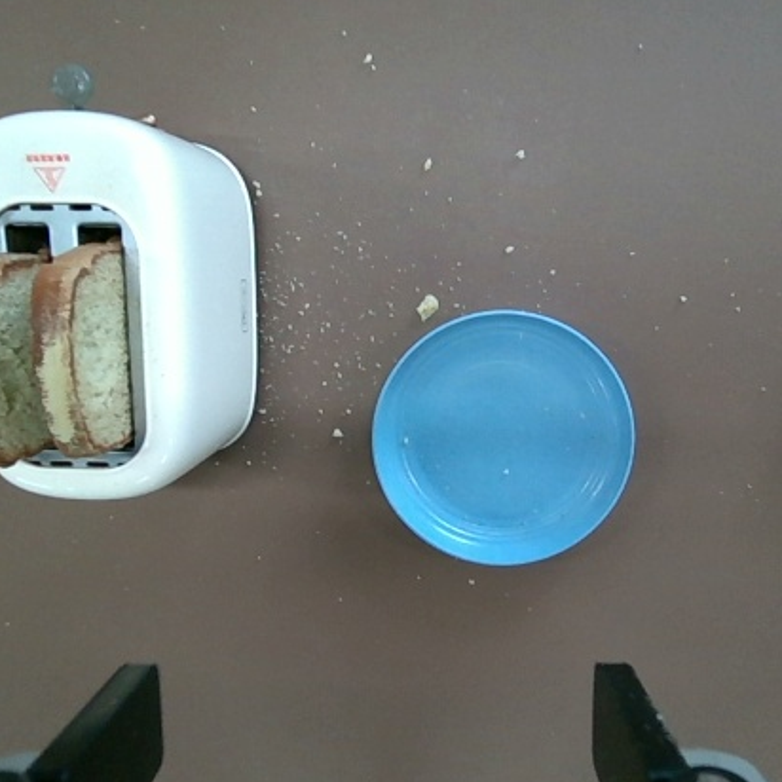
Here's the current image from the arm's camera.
Q1. The blue plate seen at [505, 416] sits on which side of the fingers, left or right?
A1. Right

Q2. The slice seen at [80, 317] sits on which side of the fingers, left or right?
A2. Left

Q3. The white toaster sits on which side of the fingers, left or right?
A3. Left

Q4. Would the blue plate remain out ahead of the end effector after it moves 30 inches forward?
A4. Nope

Q5. in gripper frame, up/down to the blue plate?
A5. Up 0.6 inches

